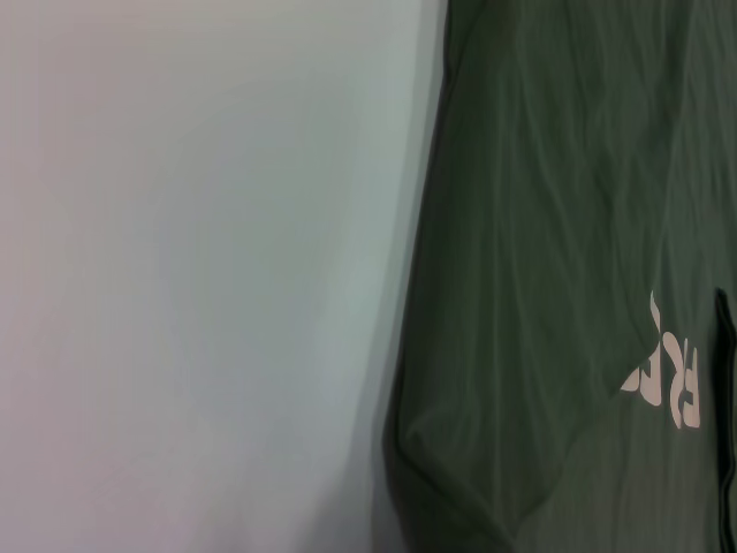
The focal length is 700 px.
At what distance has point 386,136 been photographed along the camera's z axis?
225 mm

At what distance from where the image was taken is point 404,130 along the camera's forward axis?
0.234 metres
